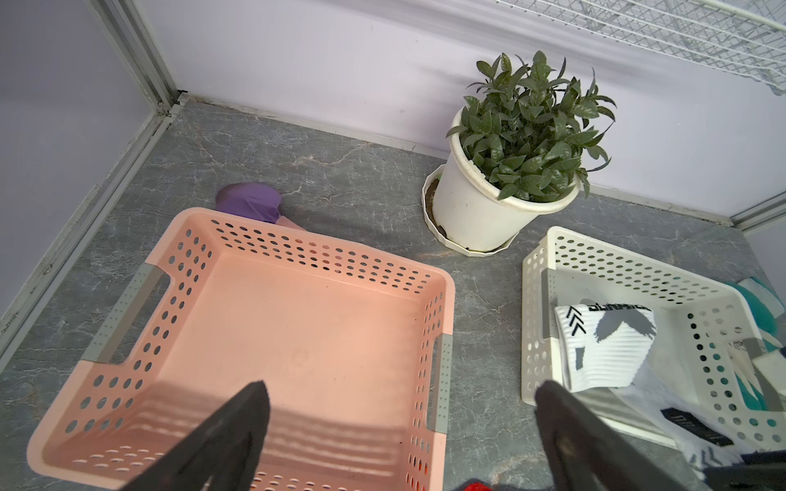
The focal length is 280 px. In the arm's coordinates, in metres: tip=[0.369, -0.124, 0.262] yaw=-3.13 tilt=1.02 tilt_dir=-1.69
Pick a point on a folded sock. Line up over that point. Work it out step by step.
Folded sock: at (604, 344)
Going straight down, the gripper lands at: (348, 410)
Gap right in the picture ≈ 0.287 m
Gap up in the picture ≈ 0.063 m
Picture right, in the arm's axes = (cos(yaw), sin(yaw)) = (cos(-3.13), sin(-3.13)) = (-1.000, -0.012)
Picture up, in the arm's axes = (-sin(yaw), cos(yaw)) = (0.012, -1.000)
Move = gap right × picture right + gap up × picture up = 0.287 × (-1.000, -0.012) + 0.063 × (0.012, -1.000) = (-0.286, -0.066) m
Goal = tip + move = (0.369, -0.124) + (-0.286, -0.066) = (0.083, -0.190) m
Length of the move = √((-0.286)² + (-0.066)²) = 0.294 m
Lined up before the move (within 0.02 m)? 0.294 ≥ 0.02, so no
